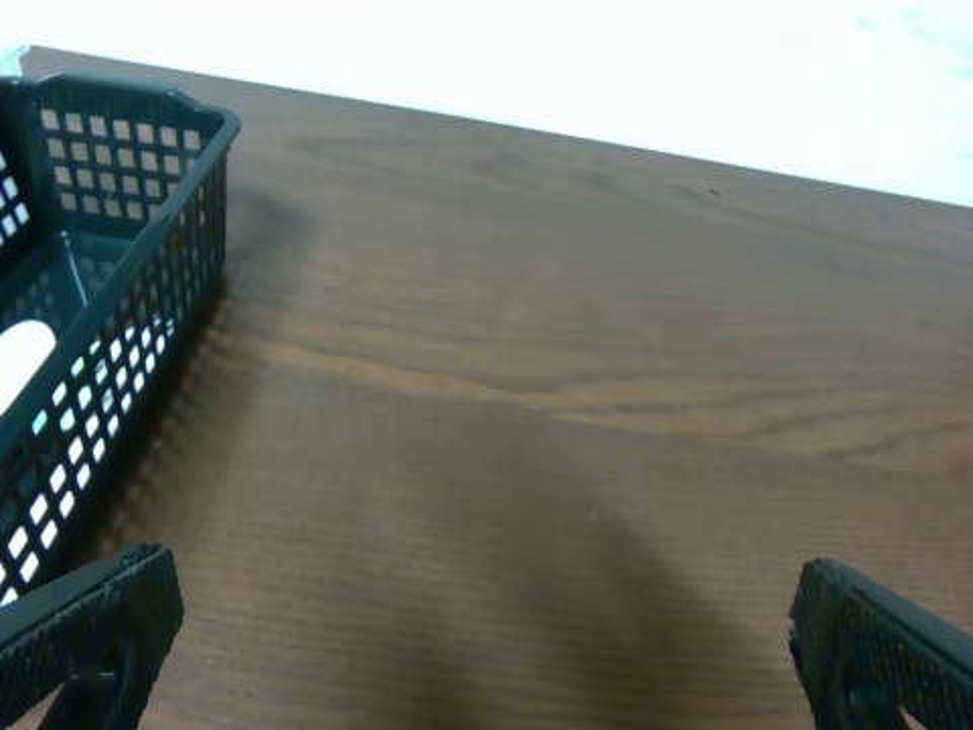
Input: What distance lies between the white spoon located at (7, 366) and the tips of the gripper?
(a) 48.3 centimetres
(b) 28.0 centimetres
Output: b
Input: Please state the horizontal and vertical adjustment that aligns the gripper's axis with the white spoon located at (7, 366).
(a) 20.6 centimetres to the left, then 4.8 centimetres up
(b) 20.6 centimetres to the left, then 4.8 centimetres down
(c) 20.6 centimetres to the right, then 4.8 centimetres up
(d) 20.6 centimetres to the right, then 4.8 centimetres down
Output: b
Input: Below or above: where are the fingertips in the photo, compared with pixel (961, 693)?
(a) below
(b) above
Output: b
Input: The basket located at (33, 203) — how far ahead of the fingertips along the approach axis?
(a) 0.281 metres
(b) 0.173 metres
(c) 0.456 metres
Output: a
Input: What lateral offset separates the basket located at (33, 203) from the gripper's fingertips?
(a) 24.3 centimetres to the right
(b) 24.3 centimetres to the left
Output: b
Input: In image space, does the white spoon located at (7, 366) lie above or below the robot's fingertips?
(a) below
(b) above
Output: b
